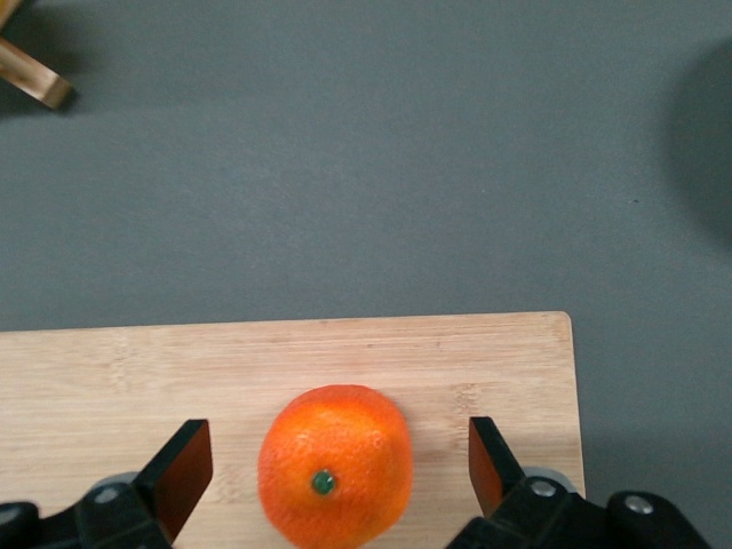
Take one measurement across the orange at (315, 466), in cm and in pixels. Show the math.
Real size ≈ 6.5 cm
Edge pixels: (257, 466), (412, 466)
Apparent size = 412 − 257 = 155 px
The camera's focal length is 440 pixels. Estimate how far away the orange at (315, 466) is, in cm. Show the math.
Distance = focal length × real size / apparent size = 440 × 6.5 / 155 = 18.5 cm
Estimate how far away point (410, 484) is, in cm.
19.2
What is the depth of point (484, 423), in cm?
14.3
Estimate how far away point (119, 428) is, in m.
0.235
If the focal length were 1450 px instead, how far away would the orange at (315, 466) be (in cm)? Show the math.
Distance = focal length × real size / apparent size = 1450 × 6.5 / 155 = 60.8 cm
